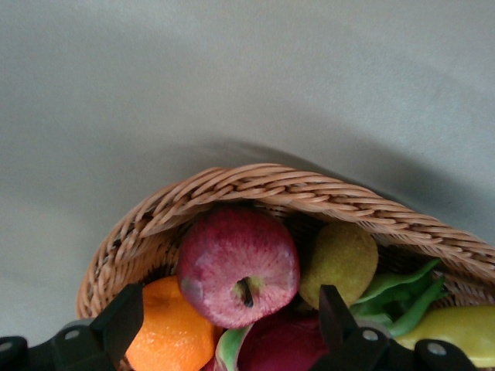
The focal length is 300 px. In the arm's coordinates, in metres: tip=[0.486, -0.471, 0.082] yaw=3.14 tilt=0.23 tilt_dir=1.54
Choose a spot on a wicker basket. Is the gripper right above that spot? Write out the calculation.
Wicker basket: at (138, 253)
Where the gripper would land: (231, 302)
Offset right in the picture ≈ -0.065 m
Offset up in the picture ≈ 0.007 m
Picture right, in the arm's axes = (cos(yaw), sin(yaw)) = (cos(3.14), sin(3.14)) = (-1.000, 0.002)
Picture up, in the arm's axes = (-sin(yaw), cos(yaw)) = (-0.002, -1.000)
Move = offset right · picture right + offset up · picture up = -0.065 · (-1.000, 0.002) + 0.007 · (-0.002, -1.000) = (0.065, -0.007) m
Goal = tip + move = (0.486, -0.471) + (0.065, -0.007) = (0.551, -0.478) m
Distance to move = √(0.065² + (-0.007)²) = 0.065 m
Lined up (within 0.02 m)? 0.065 ≥ 0.02, so no
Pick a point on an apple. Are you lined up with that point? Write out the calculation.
Apple: at (237, 273)
Where the gripper would land: (231, 302)
Offset right in the picture ≈ 0.004 m
Offset up in the picture ≈ 0.017 m
Picture right, in the arm's axes = (cos(yaw), sin(yaw)) = (cos(3.14), sin(3.14)) = (-1.000, 0.002)
Picture up, in the arm's axes = (-sin(yaw), cos(yaw)) = (-0.002, -1.000)
Move = offset right · picture right + offset up · picture up = 0.004 · (-1.000, 0.002) + 0.017 · (-0.002, -1.000) = (-0.004, -0.017) m
Goal = tip + move = (0.486, -0.471) + (-0.004, -0.017) = (0.482, -0.488) m
Distance to move = √((-0.004)² + (-0.017)²) = 0.017 m
Lined up (within 0.02 m)? 0.017 < 0.02, so yes
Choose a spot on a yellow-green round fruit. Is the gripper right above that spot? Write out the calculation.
Yellow-green round fruit: at (343, 256)
Where the gripper would land: (231, 302)
Offset right in the picture ≈ 0.070 m
Offset up in the picture ≈ 0.008 m
Picture right, in the arm's axes = (cos(yaw), sin(yaw)) = (cos(3.14), sin(3.14)) = (-1.000, 0.002)
Picture up, in the arm's axes = (-sin(yaw), cos(yaw)) = (-0.002, -1.000)
Move = offset right · picture right + offset up · picture up = 0.070 · (-1.000, 0.002) + 0.008 · (-0.002, -1.000) = (-0.070, -0.008) m
Goal = tip + move = (0.486, -0.471) + (-0.070, -0.008) = (0.416, -0.479) m
Distance to move = √((-0.070)² + (-0.008)²) = 0.070 m
Lined up (within 0.02 m)? 0.070 ≥ 0.02, so no
